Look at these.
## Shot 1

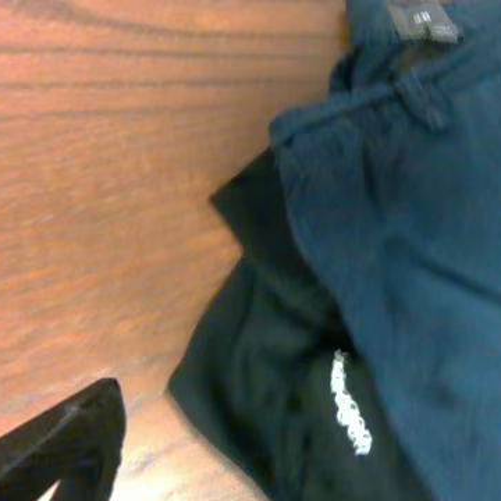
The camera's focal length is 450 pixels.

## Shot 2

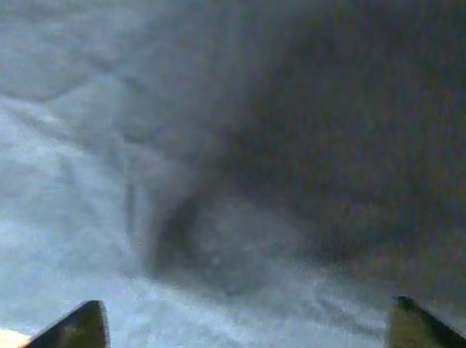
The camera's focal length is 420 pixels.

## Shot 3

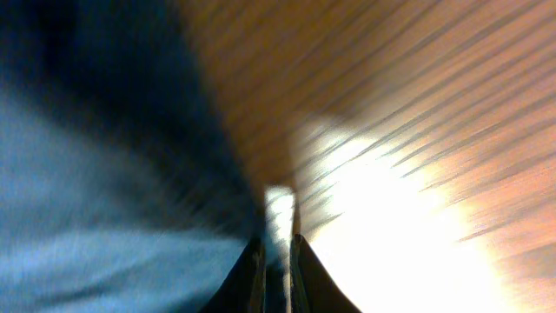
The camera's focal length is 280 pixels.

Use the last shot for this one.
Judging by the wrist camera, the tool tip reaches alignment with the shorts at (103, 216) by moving up.
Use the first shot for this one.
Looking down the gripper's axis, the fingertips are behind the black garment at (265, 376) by 10 centimeters.
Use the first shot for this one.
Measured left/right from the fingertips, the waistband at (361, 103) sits 2 centimeters right.
